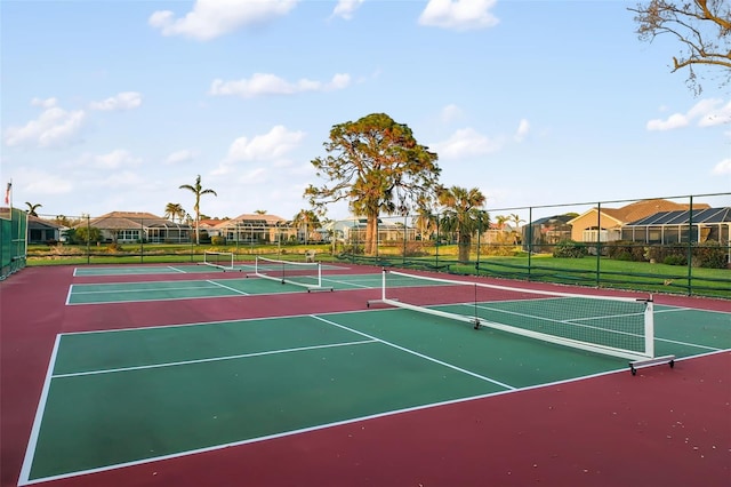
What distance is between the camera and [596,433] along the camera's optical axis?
15.2ft

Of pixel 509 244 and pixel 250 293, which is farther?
pixel 509 244

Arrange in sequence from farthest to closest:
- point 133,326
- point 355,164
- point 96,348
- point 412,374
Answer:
point 355,164, point 133,326, point 96,348, point 412,374

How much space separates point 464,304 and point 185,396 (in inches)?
348

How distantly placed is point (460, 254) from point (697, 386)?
1950cm

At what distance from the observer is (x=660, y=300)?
561 inches

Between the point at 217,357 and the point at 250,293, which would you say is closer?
the point at 217,357

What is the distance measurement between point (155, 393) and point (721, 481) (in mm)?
5200

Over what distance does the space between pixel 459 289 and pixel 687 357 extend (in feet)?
34.0

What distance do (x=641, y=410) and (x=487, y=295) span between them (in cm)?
1025

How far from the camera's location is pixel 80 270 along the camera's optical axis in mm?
24547

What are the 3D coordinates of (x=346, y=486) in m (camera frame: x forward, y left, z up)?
(3.62, 0.13, -1.66)

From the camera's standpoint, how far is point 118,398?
5586mm

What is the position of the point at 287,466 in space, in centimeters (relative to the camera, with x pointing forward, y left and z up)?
(392, 58, -166)

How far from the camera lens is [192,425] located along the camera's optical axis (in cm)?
477

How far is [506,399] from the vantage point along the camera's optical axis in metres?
5.56

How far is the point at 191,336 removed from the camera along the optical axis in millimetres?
8969

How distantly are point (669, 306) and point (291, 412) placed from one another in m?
11.3

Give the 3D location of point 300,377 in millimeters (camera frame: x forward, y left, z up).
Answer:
(6348, 775, -1612)

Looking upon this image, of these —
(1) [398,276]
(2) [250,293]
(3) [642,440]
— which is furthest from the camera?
(1) [398,276]

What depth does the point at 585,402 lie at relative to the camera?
18.0ft

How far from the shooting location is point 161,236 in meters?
59.3

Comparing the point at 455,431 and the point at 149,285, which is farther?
the point at 149,285
